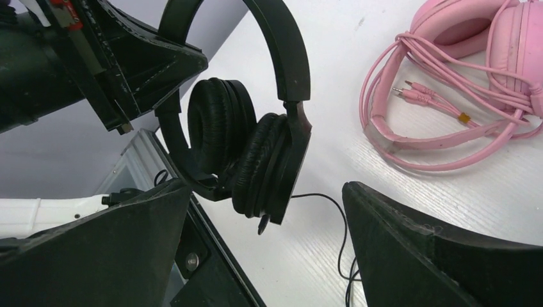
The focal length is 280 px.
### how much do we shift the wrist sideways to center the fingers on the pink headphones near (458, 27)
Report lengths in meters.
right 0.213 meters

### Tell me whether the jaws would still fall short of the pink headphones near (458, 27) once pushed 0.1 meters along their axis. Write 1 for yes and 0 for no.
1

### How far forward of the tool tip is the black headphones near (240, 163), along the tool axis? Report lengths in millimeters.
24 millimeters

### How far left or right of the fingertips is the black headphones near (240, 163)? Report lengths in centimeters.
left 1.6 centimeters

